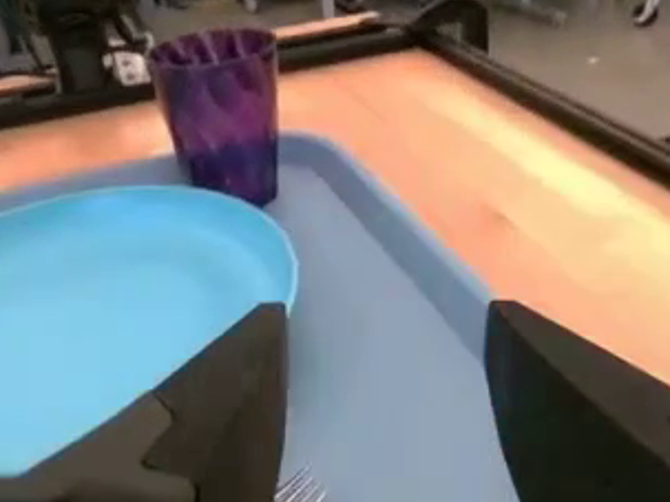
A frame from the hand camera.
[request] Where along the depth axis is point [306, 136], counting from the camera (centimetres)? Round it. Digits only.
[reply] 55
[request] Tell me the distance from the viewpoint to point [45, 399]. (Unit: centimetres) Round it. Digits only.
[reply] 35
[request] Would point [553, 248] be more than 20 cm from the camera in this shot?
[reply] Yep
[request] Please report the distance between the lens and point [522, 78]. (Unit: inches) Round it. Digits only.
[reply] 26
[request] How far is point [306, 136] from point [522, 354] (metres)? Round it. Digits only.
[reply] 0.47
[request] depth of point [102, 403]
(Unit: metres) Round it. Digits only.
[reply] 0.34
